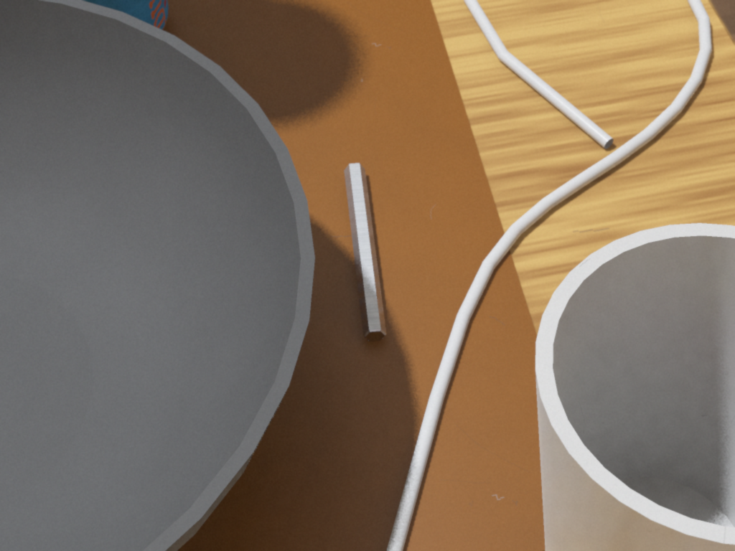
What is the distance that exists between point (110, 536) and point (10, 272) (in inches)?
3.44

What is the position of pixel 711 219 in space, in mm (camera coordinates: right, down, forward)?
(92, -15, 344)

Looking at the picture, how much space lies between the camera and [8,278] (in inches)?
12.88

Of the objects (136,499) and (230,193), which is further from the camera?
(230,193)

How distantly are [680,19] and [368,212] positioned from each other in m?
0.125

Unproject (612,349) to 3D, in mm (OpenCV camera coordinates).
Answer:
(49, 15, 256)

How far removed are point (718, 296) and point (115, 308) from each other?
149 mm

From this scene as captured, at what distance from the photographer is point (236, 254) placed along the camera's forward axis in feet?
0.996

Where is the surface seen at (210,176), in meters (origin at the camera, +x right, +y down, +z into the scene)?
(-0.038, -0.024, 0.314)

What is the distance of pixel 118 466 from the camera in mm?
292

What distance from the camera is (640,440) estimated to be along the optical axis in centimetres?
28.1

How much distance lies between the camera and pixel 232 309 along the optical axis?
299 mm

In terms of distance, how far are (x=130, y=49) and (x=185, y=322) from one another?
7.0 centimetres

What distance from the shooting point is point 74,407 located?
30.3 centimetres

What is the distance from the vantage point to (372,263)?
328 mm

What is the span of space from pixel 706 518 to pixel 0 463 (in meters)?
0.160

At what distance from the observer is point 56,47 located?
1.077 feet

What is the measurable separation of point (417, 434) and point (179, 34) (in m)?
0.156

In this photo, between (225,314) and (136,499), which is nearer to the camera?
(136,499)

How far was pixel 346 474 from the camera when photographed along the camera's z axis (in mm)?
296
